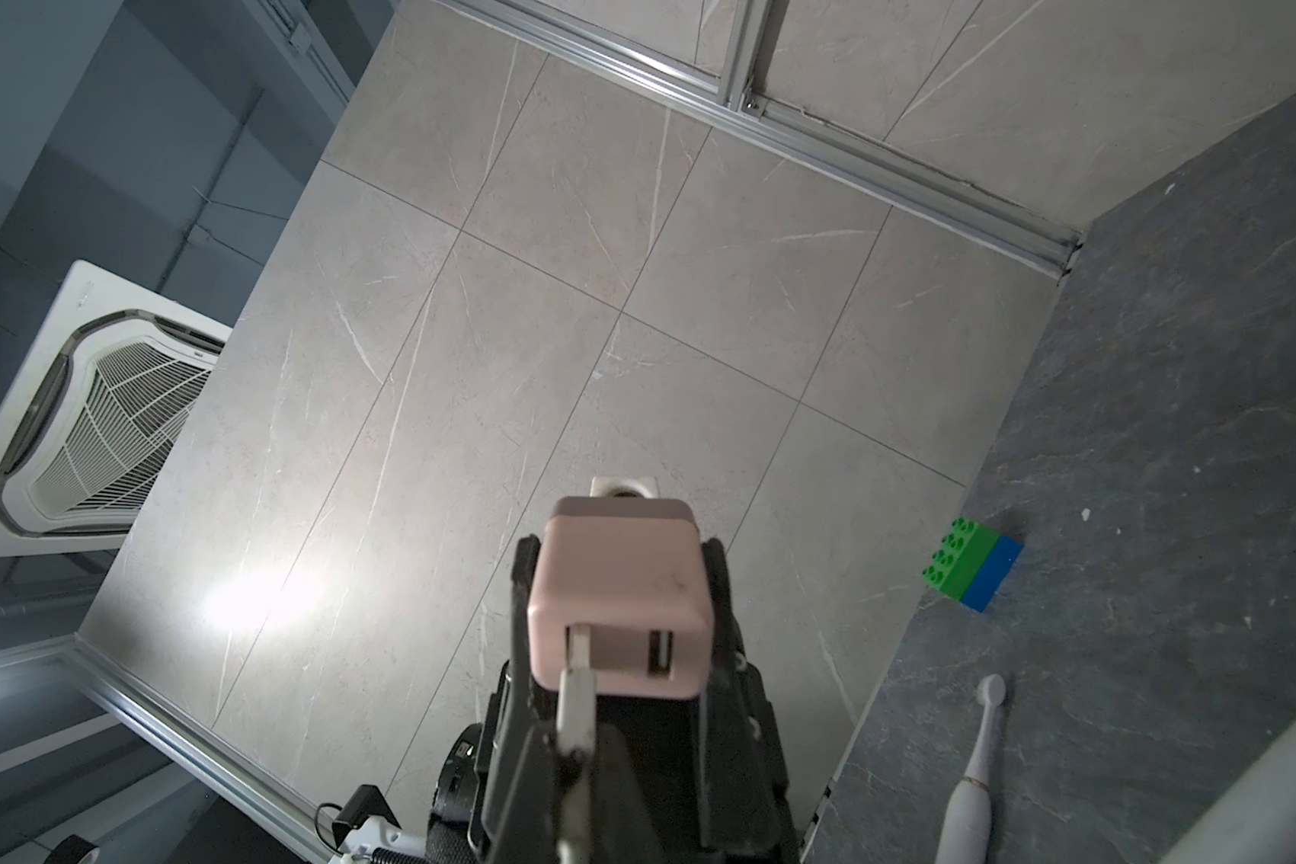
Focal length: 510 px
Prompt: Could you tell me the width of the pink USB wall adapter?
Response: 38 mm

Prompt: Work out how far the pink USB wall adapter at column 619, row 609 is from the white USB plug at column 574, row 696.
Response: 22 mm

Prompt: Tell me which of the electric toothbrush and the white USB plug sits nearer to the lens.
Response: The white USB plug

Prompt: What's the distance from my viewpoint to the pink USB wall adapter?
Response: 107 mm

